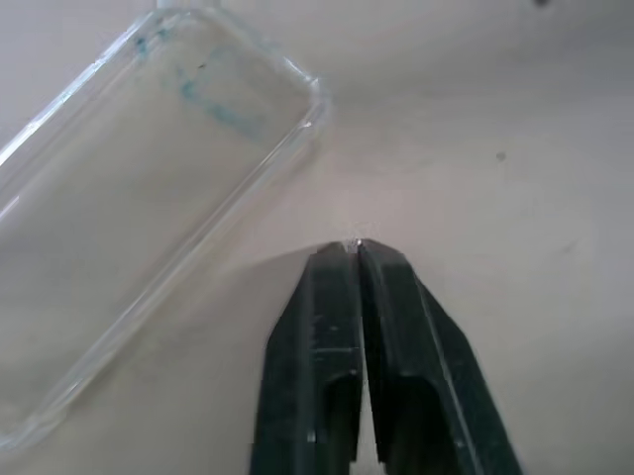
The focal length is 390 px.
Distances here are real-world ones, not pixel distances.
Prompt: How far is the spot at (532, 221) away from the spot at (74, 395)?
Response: Around 12.2 cm.

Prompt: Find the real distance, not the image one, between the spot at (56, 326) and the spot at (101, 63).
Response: Around 7.5 cm.

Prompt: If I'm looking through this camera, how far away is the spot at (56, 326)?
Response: Around 9.7 cm.

